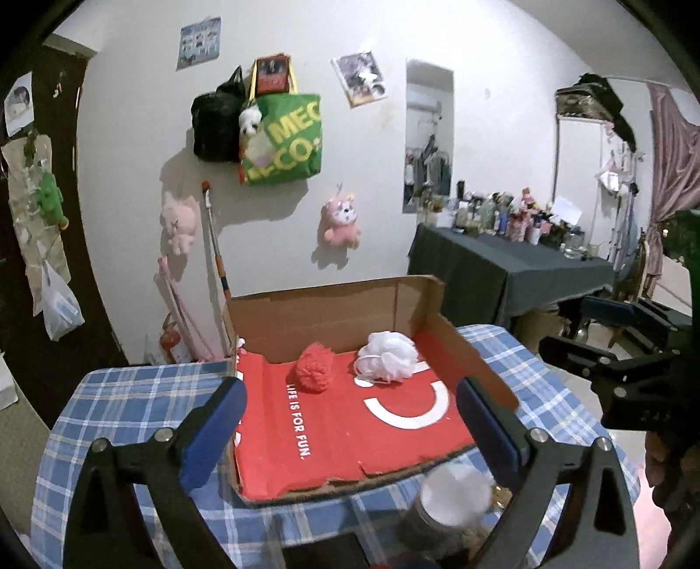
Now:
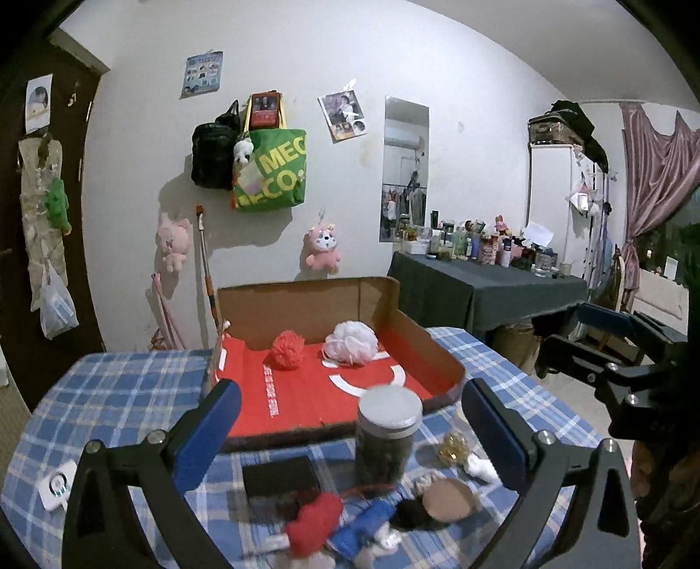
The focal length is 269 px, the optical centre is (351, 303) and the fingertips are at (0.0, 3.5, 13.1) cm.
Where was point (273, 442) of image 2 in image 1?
[308, 496]
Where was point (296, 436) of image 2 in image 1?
[333, 488]
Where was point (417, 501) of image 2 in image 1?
[461, 554]
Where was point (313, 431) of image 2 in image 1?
[352, 482]
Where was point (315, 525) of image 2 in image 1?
out of view
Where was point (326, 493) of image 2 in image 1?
[375, 566]
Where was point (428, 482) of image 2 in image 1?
[474, 535]
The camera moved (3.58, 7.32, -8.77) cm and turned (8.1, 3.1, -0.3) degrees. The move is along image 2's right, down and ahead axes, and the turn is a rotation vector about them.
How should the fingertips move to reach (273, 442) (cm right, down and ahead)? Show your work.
In image 1: (308, 496)
Lens distortion: too large to triangulate
Estimated depth ~ 28.9 cm
Right of the camera ~ -9.6 cm
Down from the camera ~ 17.0 cm
Offset = (right, down, depth) - fingertips = (-9.6, 17.0, 28.9) - (0.0, 3.5, 13.1) = (-9.6, 13.5, 15.8) cm
Between the fingers? no
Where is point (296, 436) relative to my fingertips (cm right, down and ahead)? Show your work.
In image 1: (333, 488)
Lens distortion: too large to triangulate
Estimated depth ~ 29.4 cm
Right of the camera ~ -6.6 cm
Down from the camera ~ 16.1 cm
Offset = (right, down, depth) - fingertips = (-6.6, 16.1, 29.4) - (0.0, 3.5, 13.1) = (-6.6, 12.6, 16.3) cm
Between the fingers? no
